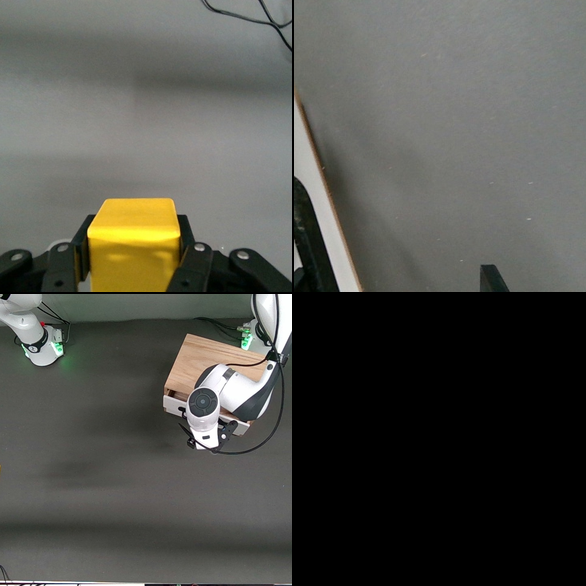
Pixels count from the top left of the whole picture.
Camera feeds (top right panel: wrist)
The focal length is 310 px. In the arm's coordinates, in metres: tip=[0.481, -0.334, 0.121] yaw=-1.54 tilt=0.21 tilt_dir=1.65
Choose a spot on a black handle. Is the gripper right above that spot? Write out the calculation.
Black handle: pixel (300, 241)
Spot straight below the gripper: (437, 223)
Error right in the image ≈ -0.030 m
Error up in the image ≈ 0.038 m, after correcting for the viewing angle (in raw pixels, the point is below the landing spot)
Image right, in the arm's axes = (cos(yaw), sin(yaw)) = (cos(-1.54), sin(-1.54)) = (0.031, -1.000)
Image up, in the arm's axes = (-sin(yaw), cos(yaw)) = (1.000, 0.031)
Move = error right · image right + error up · image up = -0.030 · (0.031, -1.000) + 0.038 · (1.000, 0.031) = (0.037, 0.031) m
Target = tip + move = (0.481, -0.334) + (0.037, 0.031) = (0.518, -0.303) m
Distance to move = √(0.037² + 0.031²) = 0.048 m
Lined up (within 0.02 m)? 0.048 ≥ 0.02, so no
